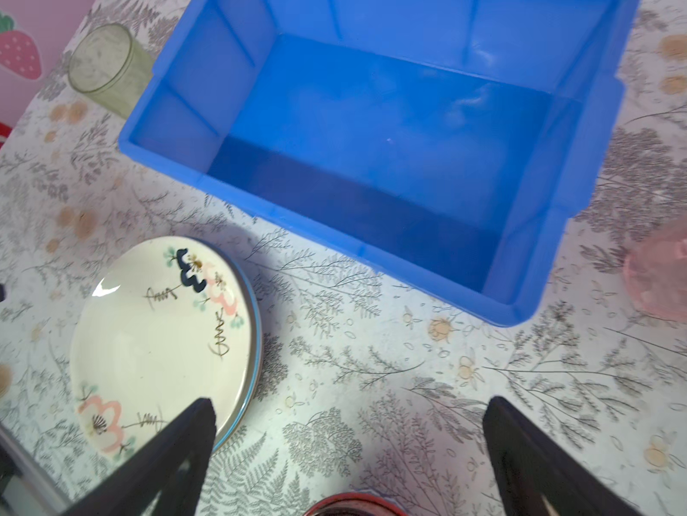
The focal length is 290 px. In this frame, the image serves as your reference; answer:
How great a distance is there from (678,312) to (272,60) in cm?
45.7

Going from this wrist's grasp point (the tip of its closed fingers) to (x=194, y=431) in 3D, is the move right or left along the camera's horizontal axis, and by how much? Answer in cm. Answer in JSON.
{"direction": "left", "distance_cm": 4.4}

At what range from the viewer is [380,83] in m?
0.32

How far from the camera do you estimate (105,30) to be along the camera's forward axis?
1.051ft

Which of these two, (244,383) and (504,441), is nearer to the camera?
(504,441)

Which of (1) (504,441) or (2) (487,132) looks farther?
(2) (487,132)

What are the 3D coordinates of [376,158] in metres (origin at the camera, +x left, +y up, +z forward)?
(-0.036, 0.100, 0.305)

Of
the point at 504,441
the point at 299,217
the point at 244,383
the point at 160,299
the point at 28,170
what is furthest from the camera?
the point at 28,170

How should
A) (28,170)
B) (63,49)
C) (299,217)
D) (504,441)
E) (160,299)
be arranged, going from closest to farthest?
1. (504,441)
2. (299,217)
3. (160,299)
4. (28,170)
5. (63,49)

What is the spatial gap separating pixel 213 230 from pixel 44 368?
0.26 metres

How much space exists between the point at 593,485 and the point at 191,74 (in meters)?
0.38

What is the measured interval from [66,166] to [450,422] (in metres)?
0.58

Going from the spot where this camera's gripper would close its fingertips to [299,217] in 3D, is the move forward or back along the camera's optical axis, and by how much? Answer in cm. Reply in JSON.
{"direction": "forward", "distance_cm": 11.5}

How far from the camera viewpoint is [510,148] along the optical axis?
0.28 m

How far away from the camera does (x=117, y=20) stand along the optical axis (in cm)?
47.0

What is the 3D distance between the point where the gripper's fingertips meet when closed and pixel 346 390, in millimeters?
190

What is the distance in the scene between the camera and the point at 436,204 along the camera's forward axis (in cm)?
28.1

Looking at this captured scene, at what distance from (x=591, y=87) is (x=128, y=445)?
46.2cm

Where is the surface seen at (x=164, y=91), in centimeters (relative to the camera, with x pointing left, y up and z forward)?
(17.0, 14.8, 27.6)

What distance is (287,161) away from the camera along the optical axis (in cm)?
32.9

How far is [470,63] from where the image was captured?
0.29 meters

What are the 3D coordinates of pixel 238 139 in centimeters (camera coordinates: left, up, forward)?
(12.8, 13.5, 35.2)

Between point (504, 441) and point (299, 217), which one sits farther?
point (299, 217)

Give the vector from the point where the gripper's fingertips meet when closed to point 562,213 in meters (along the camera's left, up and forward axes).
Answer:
(-0.132, 0.074, 0.076)

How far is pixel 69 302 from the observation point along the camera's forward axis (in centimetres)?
37.5

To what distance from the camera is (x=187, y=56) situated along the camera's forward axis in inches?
11.05

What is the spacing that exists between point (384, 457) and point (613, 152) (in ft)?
1.09
